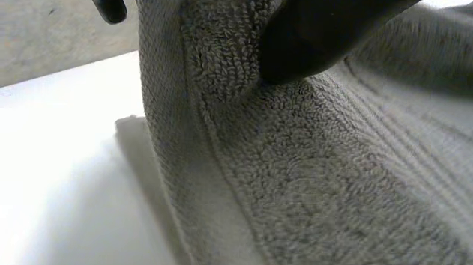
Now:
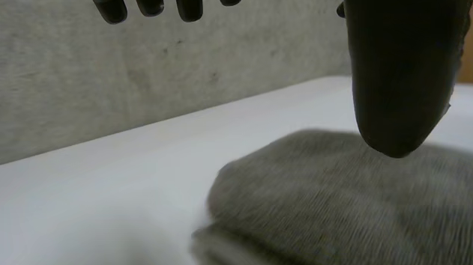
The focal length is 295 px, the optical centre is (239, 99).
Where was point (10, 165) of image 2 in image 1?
[70, 70]
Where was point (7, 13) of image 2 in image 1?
out of view
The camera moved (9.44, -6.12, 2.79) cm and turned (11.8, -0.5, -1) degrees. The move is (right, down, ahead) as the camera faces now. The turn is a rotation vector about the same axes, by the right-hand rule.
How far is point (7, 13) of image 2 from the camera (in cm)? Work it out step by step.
Match in image 1: out of view, so can't triangulate
Depth ≈ 48.3 cm
